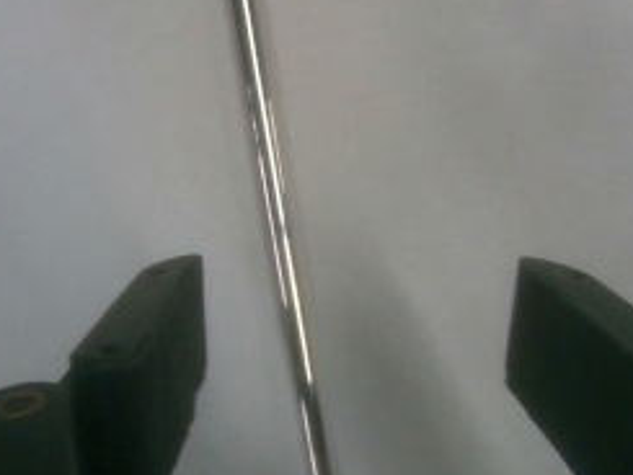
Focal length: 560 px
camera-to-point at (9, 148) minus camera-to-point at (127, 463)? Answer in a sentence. The point at (9, 148) sits 0.079 m further back.
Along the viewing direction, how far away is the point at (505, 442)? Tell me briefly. 0.137 m.
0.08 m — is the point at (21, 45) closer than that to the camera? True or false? false
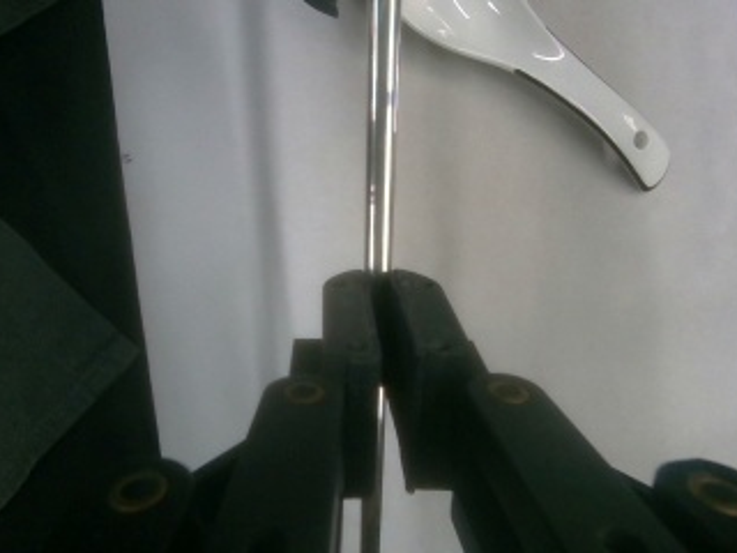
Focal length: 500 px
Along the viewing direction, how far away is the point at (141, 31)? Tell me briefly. 0.153 m.
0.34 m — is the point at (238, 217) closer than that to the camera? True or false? true
